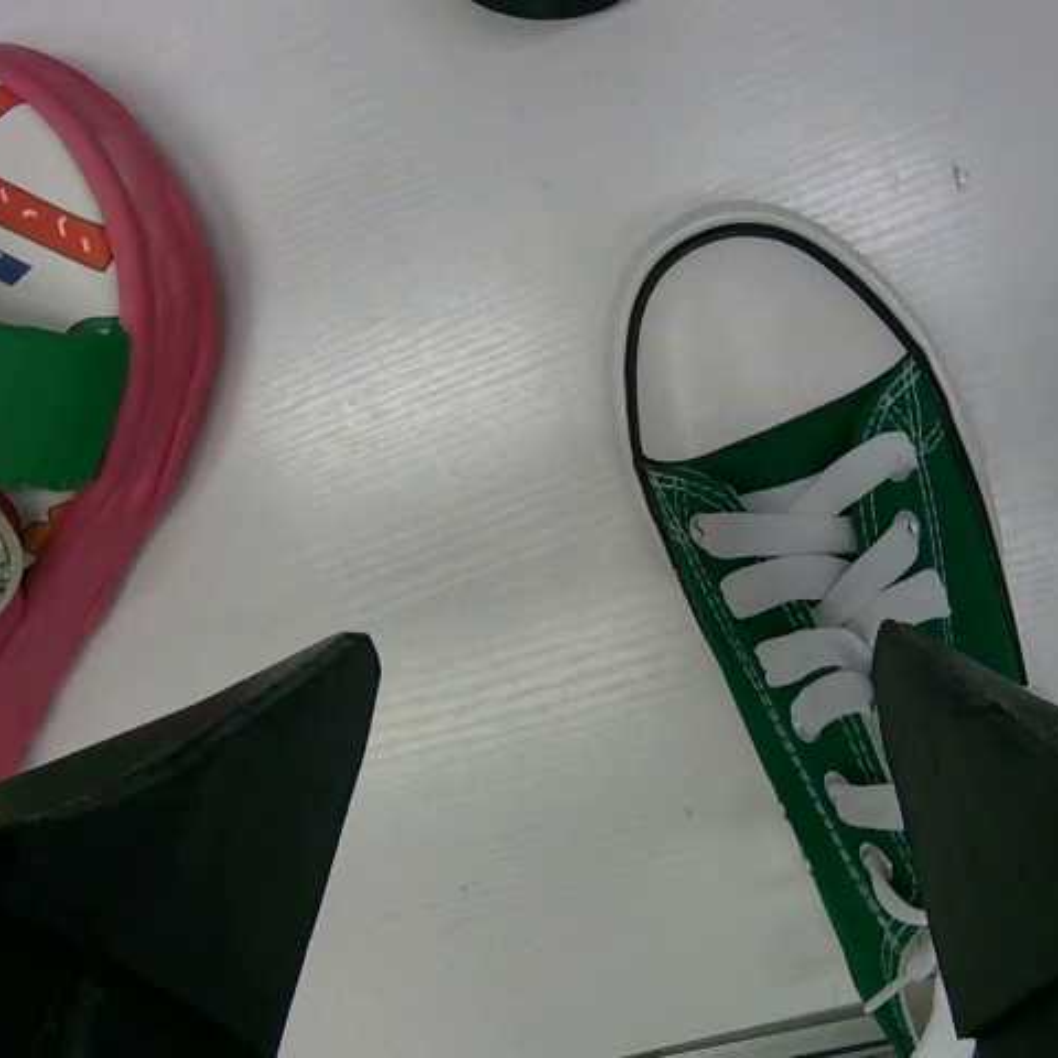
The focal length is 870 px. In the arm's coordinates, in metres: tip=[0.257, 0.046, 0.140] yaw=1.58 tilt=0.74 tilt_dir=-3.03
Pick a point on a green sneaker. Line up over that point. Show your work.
Green sneaker: pixel (803, 457)
Where the gripper would land: (664, 561)
Gap right in the picture ≈ 0.035 m
Gap up in the picture ≈ 0.028 m
Picture right, in the arm's axes = (cos(yaw), sin(yaw)) = (cos(1.58), sin(1.58)) = (-0.009, 1.000)
Picture up, in the arm's axes = (-sin(yaw), cos(yaw)) = (-1.000, -0.009)
Move = gap right × picture right + gap up × picture up = 0.035 × (-0.009, 1.000) + 0.028 × (-1.000, -0.009) = (-0.028, 0.035) m
New position = tip + move = (0.257, 0.046) + (-0.028, 0.035) = (0.229, 0.081) m
Distance to move = √((-0.028)² + 0.035²) = 0.045 m
Lined up already (within 0.02 m)? 0.045 ≥ 0.02, so no
